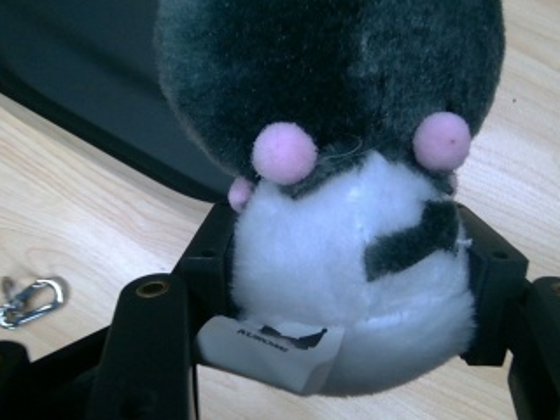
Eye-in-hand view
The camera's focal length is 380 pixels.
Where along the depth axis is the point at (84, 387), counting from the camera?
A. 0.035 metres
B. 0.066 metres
B
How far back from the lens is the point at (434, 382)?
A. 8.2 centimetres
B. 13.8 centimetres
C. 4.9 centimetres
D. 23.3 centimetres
D
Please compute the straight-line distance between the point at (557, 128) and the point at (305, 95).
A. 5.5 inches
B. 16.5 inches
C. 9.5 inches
C
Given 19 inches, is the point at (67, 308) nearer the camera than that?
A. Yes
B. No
A
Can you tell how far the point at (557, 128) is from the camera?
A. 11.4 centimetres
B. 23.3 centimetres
B
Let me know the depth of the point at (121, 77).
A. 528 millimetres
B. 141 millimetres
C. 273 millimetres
C
